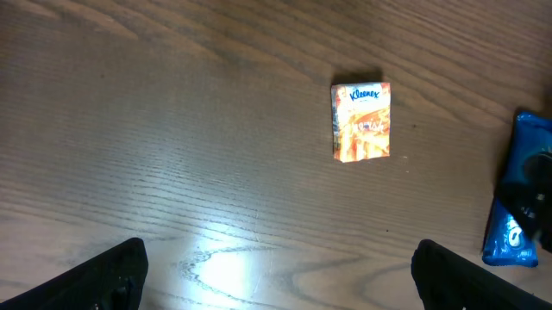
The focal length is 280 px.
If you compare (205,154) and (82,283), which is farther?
(205,154)

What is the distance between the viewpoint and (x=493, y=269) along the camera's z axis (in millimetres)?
386

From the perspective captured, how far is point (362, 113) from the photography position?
0.265m

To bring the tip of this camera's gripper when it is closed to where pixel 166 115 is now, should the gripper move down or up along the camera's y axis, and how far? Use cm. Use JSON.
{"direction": "up", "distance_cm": 7.1}

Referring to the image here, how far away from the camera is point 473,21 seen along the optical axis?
11.73 inches

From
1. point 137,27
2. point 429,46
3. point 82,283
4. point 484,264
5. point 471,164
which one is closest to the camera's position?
point 82,283

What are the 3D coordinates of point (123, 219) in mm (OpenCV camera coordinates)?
(-150, 62, 270)

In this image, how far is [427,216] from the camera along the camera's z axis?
34.4 centimetres

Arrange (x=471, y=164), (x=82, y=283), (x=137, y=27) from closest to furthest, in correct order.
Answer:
(x=82, y=283) → (x=137, y=27) → (x=471, y=164)

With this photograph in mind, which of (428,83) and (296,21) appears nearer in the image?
(296,21)

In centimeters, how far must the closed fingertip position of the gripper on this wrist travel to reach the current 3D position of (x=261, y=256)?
22.9

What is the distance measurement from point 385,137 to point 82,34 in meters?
0.285

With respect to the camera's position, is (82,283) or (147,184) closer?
(82,283)

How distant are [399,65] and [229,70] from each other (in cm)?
17.6

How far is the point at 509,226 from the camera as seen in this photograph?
1.132 ft

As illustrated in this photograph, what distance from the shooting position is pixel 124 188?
0.264 meters

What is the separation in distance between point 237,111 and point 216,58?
0.052 m

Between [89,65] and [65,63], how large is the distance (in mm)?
18

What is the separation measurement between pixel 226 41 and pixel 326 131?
0.131m

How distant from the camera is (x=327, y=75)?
27.9 centimetres

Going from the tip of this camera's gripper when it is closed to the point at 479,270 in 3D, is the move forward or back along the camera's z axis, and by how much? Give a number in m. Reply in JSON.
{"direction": "back", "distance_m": 0.025}

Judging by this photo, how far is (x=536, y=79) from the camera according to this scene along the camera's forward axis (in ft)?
1.085

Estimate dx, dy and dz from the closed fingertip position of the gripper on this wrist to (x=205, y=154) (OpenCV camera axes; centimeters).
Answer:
(-6.9, -3.5, 17.7)

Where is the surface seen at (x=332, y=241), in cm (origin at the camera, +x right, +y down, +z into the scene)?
(6.3, 10.0, 32.4)

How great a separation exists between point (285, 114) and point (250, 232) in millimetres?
130

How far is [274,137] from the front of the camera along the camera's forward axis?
0.927ft

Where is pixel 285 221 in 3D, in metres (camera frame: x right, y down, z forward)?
(0.009, 0.072, 0.307)
